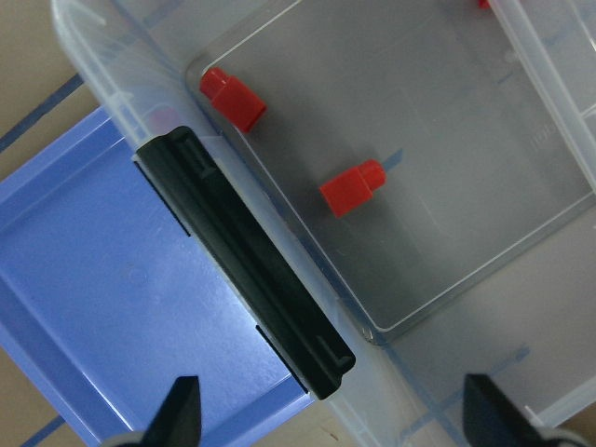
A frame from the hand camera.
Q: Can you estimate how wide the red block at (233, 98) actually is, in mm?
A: 31 millimeters
